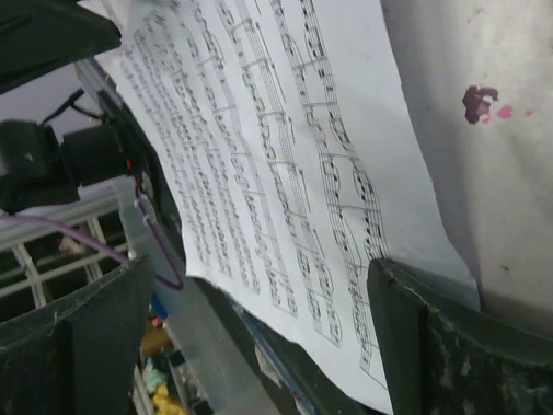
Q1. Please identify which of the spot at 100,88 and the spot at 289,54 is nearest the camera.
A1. The spot at 289,54

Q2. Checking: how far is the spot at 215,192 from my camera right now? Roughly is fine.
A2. 274 mm

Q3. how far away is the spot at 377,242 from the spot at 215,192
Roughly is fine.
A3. 151 mm

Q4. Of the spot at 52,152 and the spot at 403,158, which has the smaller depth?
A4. The spot at 403,158

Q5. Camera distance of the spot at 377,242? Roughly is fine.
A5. 144 mm

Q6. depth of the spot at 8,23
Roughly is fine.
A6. 181 mm

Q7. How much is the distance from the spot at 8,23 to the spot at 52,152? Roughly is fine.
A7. 284 mm

